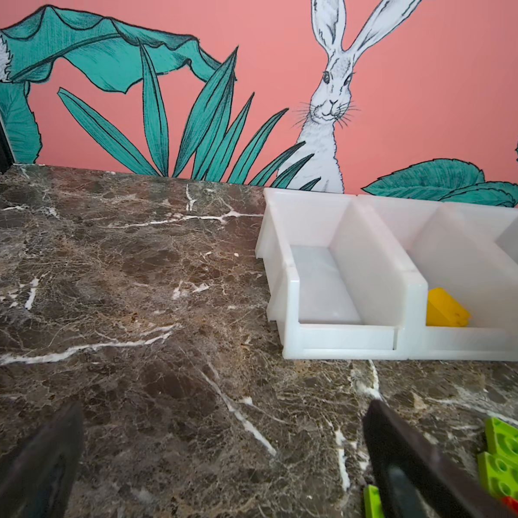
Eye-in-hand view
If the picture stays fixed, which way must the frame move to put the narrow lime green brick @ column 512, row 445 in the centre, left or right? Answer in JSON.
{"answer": "right"}

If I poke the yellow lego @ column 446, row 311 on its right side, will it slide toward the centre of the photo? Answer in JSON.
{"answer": "yes"}

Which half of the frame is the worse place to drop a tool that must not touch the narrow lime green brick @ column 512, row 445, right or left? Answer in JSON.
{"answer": "right"}

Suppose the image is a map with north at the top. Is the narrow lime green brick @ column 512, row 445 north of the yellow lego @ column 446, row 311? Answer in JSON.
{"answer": "no"}

